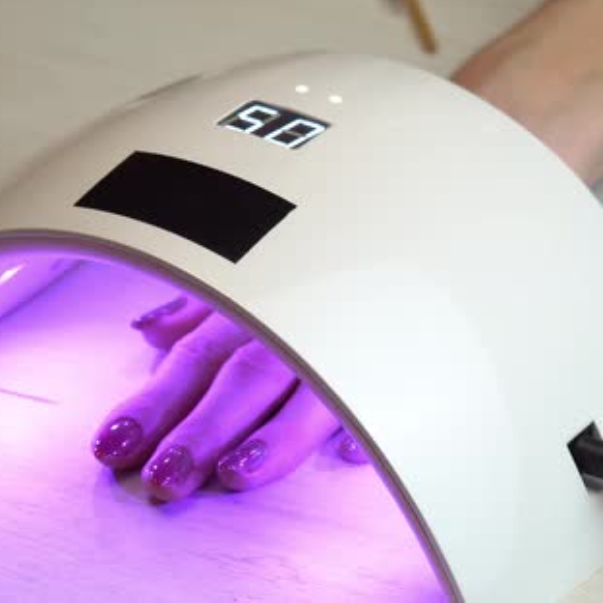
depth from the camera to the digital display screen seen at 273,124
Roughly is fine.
Roughly 23 in.
